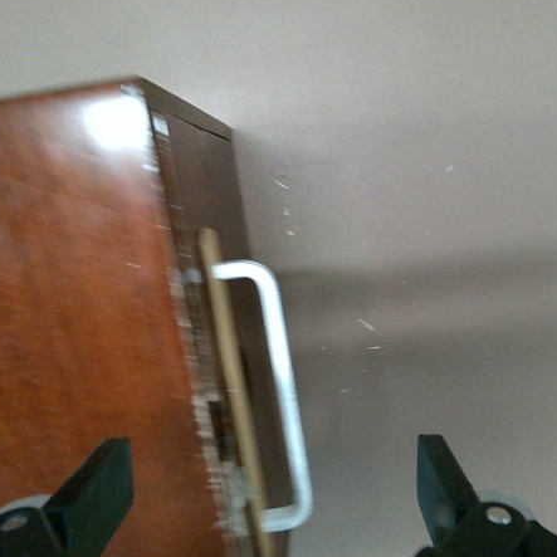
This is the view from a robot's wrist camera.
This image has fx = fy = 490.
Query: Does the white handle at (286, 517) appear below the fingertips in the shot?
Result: Yes.
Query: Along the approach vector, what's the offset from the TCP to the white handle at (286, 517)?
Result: About 11.3 cm.
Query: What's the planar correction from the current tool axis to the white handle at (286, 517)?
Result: 0.1 cm left, 9.3 cm down.
